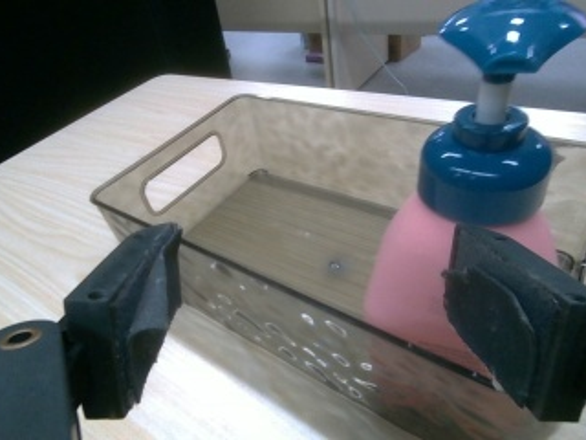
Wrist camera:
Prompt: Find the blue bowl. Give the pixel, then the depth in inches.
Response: I can't see the blue bowl here.

Prompt: Locate the pink soap bottle and estimate the distance from the camera (inches).
Response: (427, 266), 5.3 inches

